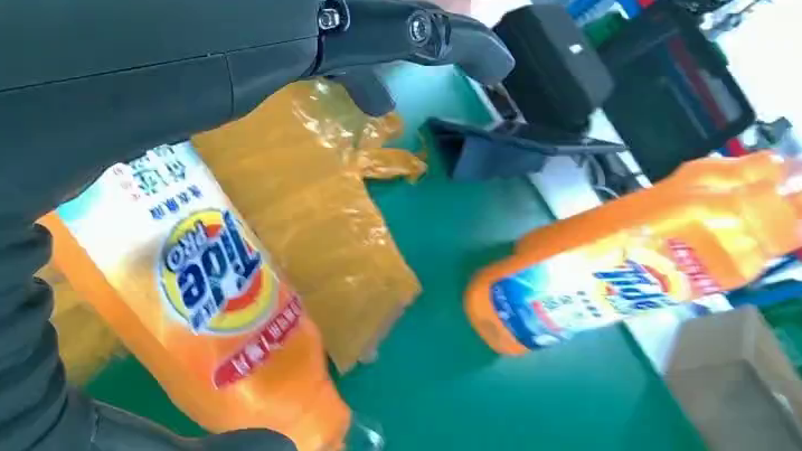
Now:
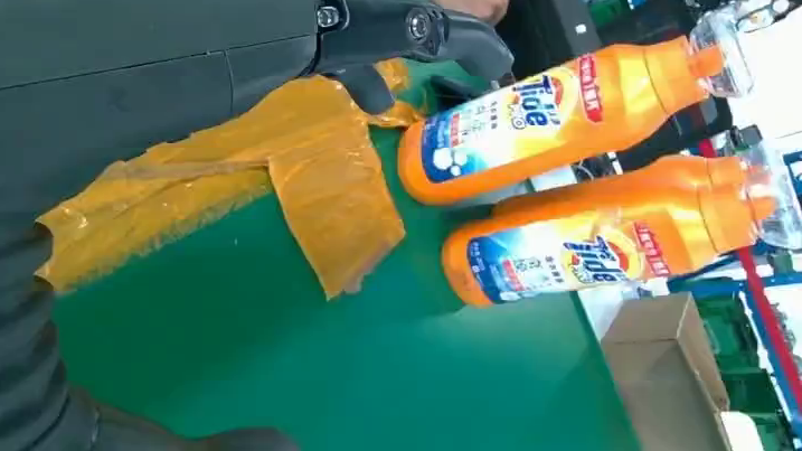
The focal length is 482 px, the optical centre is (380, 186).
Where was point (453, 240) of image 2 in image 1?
[474, 286]
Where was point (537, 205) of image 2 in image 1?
[562, 234]
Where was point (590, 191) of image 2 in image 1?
[616, 211]
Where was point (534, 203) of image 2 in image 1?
[558, 232]
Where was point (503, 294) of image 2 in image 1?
[539, 339]
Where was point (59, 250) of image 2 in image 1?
hidden
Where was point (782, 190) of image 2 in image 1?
out of view
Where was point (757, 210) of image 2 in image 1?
out of view
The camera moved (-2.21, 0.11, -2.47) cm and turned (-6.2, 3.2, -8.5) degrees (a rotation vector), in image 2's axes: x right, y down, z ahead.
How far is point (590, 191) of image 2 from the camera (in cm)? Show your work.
Match in image 1: (616, 211)
Lens distortion: small
Without the rotation = (616, 211) rotated by (6.2, -3.2, 8.5) degrees = (581, 191)
Disparity in x = 581 − 590 = -9 px, too small to triangulate
Depth by eye ≈ 44.8 cm
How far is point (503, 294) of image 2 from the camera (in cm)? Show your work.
Match in image 1: (539, 339)
Lens distortion: small
Without the rotation = (539, 339) rotated by (6.2, -3.2, 8.5) degrees = (486, 300)
Disparity in x = 486 − 503 = -17 px
Pixels from centre = 486 − 380 = 106 px
Depth = (focal length × move right − pixels from centre × move ahead) / disparity = (482 × (-2.21) − 106 × (-2.47)) / (-17) = (-1065.22 − (-261.82)) / (-17) = -803.4 / (-17) = 47.3 cm
